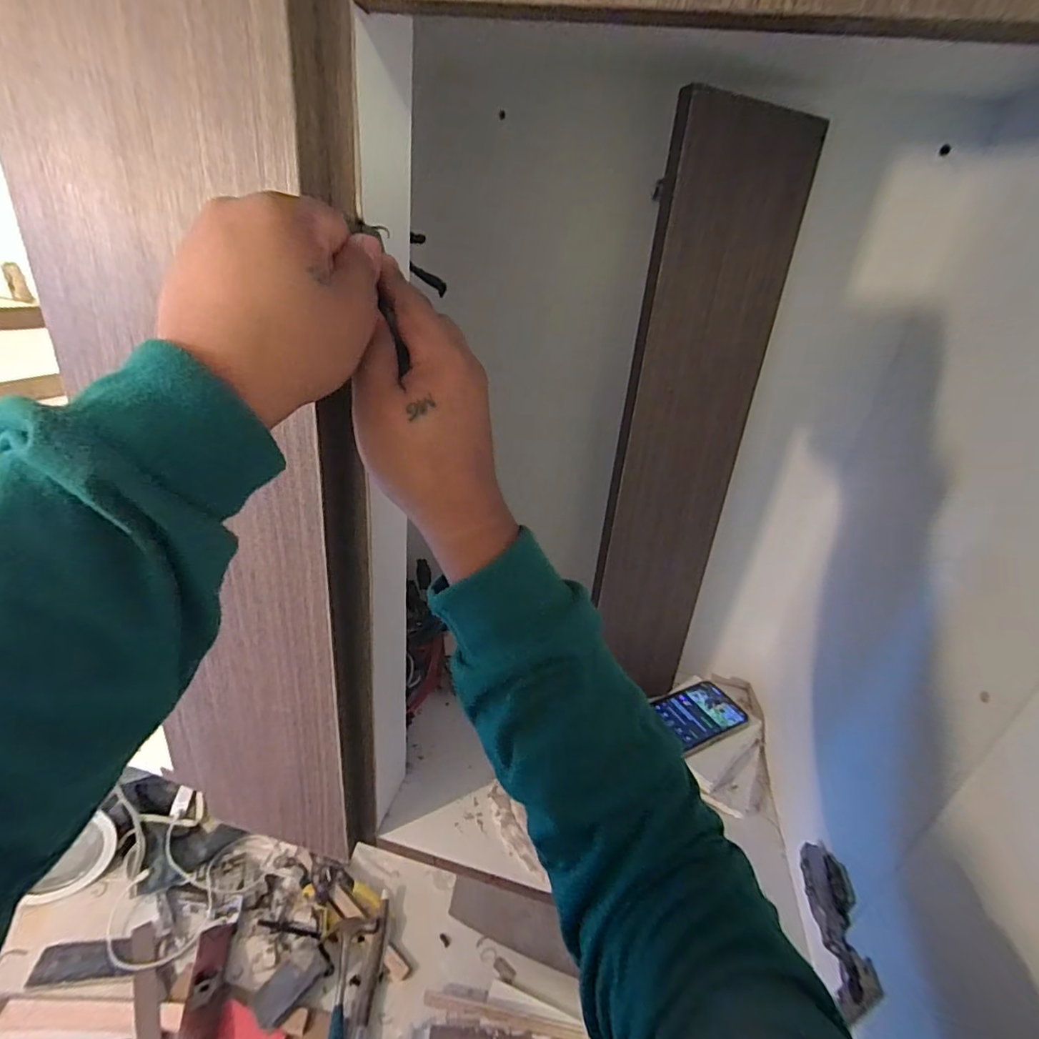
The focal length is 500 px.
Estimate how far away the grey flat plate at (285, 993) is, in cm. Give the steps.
Edges: (319, 949), (257, 1022)
Actual span ≈ 16.3 cm
Apparent span = √((319 − 257)² + (1022 − 949)²) = 96 px
Distance from the camera = focal length × actual span ÷ apparent span = 500 × 16.3 ÷ 96 = 84.9 cm
